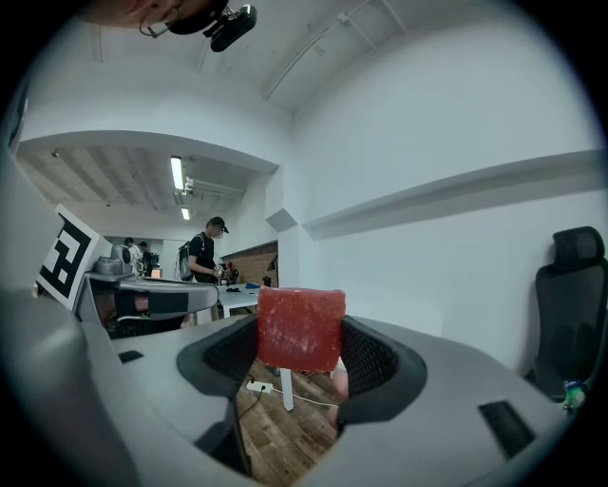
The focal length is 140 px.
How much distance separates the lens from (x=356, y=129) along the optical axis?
0.884 metres

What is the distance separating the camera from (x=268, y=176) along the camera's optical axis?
62.53 inches

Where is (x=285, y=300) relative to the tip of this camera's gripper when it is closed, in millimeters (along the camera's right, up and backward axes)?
(-7, 12, 7)

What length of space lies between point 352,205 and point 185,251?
5.879 feet

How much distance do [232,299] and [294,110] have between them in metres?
2.561

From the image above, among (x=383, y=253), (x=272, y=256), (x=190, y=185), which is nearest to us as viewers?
(x=383, y=253)

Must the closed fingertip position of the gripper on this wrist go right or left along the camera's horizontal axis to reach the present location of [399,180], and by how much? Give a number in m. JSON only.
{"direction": "right", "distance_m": 0.542}

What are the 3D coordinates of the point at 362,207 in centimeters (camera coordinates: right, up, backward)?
(40.9, 24.9, -94.7)

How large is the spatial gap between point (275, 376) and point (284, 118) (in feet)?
10.153

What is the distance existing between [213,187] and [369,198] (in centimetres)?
322.4

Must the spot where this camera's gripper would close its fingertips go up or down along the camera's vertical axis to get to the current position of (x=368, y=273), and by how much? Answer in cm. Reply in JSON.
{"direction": "down", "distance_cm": 16.3}

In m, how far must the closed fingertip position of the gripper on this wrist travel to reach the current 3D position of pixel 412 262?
0.920

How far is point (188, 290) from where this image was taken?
0.374ft

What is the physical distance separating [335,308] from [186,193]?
4.003m

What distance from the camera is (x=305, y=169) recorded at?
1.330 m

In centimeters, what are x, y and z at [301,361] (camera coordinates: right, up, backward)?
(-0.2, -9.3, -9.4)

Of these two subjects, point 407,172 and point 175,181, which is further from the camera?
point 175,181

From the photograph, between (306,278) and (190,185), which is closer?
(306,278)

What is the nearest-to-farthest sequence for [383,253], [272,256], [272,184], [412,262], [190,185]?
[412,262] → [383,253] → [272,184] → [272,256] → [190,185]

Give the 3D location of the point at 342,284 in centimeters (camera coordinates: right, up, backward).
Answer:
(31.6, -34.1, -113.2)

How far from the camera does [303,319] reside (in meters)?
0.097

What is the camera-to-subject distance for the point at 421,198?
0.710 metres

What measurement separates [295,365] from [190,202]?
488.3 centimetres

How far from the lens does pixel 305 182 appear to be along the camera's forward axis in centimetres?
132.0

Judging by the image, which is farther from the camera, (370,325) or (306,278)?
(306,278)

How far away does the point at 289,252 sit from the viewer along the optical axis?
1.437 meters

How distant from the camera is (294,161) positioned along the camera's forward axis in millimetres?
1414
